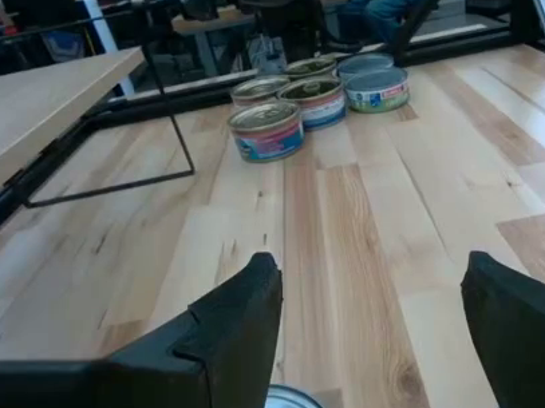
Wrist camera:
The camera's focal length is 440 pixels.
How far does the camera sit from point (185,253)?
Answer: Its depth is about 42.0 cm.
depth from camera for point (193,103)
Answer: About 73.2 cm.
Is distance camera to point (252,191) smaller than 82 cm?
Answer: yep
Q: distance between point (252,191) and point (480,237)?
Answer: Straight line: 24.1 cm.
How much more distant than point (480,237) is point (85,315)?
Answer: 5.7 cm behind.
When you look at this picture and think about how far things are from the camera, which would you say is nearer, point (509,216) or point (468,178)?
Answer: Point (509,216) is nearer.
